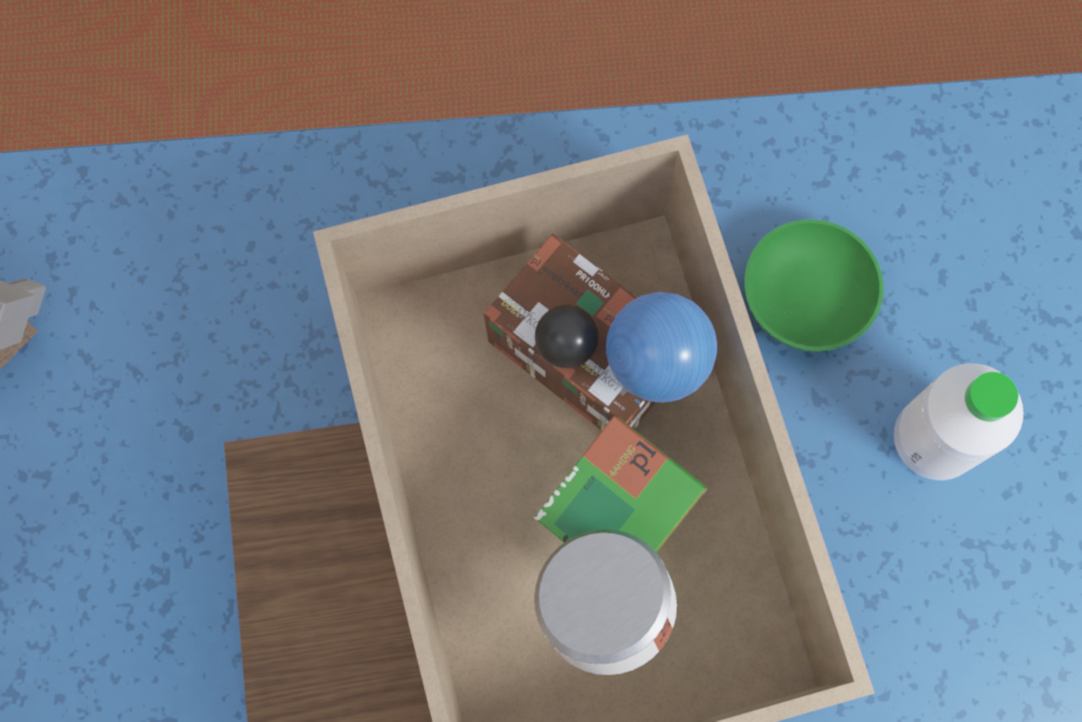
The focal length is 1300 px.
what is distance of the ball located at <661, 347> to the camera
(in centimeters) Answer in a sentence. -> The ball located at <661, 347> sits about 81.5 centimetres away.
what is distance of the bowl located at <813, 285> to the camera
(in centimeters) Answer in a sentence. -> The bowl located at <813, 285> sits about 97.4 centimetres away.
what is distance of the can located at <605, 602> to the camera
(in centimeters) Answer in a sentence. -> The can located at <605, 602> sits about 78.9 centimetres away.
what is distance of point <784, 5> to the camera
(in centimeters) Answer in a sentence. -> Point <784, 5> sits about 189.3 centimetres away.
